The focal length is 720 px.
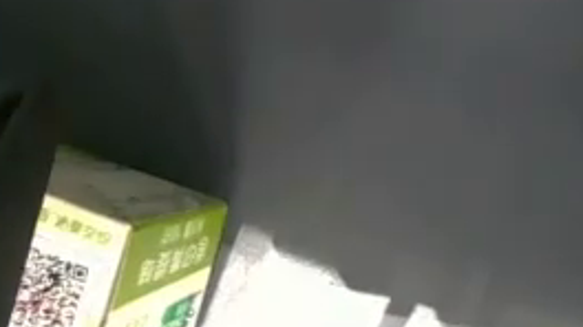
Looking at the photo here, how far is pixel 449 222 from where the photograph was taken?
166mm

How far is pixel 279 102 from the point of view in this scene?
174 millimetres

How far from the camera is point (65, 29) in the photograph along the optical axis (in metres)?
0.190

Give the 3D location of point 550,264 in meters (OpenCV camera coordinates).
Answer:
(0.056, 0.021, 0.162)

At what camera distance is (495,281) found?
0.164 metres

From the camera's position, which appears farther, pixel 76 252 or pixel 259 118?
pixel 259 118

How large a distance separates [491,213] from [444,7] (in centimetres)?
4.7

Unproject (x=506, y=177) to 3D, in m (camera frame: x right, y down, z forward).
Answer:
(0.048, 0.003, 0.163)

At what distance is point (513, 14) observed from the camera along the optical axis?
0.162m

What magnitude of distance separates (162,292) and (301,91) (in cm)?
5.6

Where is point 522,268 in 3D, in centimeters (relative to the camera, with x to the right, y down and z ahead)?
(5.0, 2.3, 16.3)

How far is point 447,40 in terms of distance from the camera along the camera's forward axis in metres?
0.165

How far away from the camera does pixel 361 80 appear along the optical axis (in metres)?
0.169

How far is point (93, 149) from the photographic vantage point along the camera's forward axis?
189mm

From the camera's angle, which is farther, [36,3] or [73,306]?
[36,3]

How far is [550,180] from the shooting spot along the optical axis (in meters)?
0.161

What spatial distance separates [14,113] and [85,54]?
84 millimetres

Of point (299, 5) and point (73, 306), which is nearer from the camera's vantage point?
point (73, 306)

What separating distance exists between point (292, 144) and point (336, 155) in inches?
0.43

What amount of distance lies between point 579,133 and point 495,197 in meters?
0.023

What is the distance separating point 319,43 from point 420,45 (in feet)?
0.077
